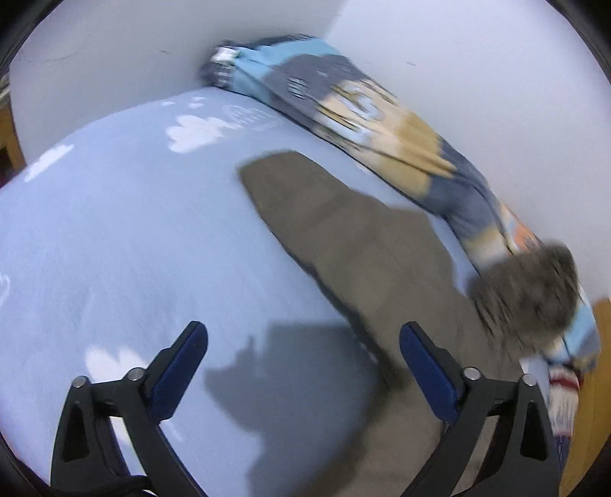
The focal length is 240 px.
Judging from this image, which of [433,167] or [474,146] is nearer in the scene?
[433,167]

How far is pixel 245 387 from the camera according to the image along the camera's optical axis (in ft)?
0.619

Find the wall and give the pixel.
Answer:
(477, 77)

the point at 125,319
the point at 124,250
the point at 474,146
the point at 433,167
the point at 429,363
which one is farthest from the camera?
the point at 474,146

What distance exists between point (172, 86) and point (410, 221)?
1.931 feet

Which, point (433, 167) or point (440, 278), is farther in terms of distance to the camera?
point (433, 167)

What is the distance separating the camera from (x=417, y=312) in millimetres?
207

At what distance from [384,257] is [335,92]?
0.408 meters

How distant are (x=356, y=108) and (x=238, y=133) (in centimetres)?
25.8

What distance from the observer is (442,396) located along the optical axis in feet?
0.206

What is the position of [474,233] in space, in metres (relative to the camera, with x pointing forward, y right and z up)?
(0.428, 0.382, 0.052)

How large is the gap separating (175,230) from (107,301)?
114 millimetres

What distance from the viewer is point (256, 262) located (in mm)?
261

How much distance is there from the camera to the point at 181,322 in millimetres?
197

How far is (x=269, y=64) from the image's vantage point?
0.387 metres

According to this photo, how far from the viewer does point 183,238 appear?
24.0 centimetres

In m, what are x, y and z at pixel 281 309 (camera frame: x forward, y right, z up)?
(0.243, -0.024, -0.056)

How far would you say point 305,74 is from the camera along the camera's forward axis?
0.404 metres
